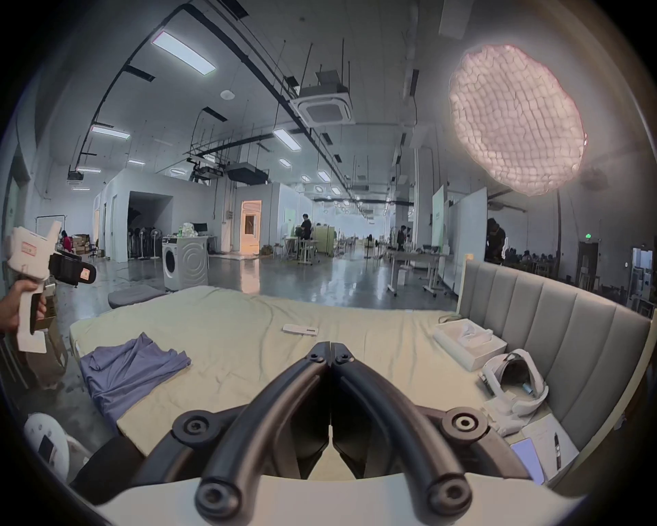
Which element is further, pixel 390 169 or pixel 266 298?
pixel 390 169

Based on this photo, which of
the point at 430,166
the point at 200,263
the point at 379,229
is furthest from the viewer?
the point at 379,229

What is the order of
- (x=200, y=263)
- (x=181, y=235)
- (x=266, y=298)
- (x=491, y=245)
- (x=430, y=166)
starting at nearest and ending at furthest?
(x=266, y=298), (x=181, y=235), (x=200, y=263), (x=491, y=245), (x=430, y=166)

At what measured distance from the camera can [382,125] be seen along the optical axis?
219.72 inches

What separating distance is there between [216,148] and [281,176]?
3.081 meters

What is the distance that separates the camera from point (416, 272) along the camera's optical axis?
536.0 centimetres

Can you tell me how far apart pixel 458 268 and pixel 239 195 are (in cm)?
812.7

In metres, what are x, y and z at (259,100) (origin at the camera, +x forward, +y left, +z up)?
(4.326, 2.091, 4.930)

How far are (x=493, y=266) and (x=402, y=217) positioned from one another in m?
6.492

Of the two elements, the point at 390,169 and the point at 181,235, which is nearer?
the point at 181,235

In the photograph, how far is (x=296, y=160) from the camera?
23.860ft

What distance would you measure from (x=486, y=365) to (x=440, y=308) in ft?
7.681

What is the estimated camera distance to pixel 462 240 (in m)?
2.979

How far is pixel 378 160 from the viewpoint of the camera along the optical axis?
7063mm

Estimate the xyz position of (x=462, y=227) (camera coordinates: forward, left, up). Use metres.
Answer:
(2.999, -2.453, 0.661)

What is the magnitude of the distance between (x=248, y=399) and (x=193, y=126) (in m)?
8.469

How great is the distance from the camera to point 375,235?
704.8 cm

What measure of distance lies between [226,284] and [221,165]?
18.137 feet

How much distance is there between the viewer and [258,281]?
380.4cm

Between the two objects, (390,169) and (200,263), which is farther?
(390,169)

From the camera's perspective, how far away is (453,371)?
52.1cm

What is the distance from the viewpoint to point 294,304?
1182 millimetres

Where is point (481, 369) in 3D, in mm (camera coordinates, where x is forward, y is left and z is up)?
(449, -509, -353)
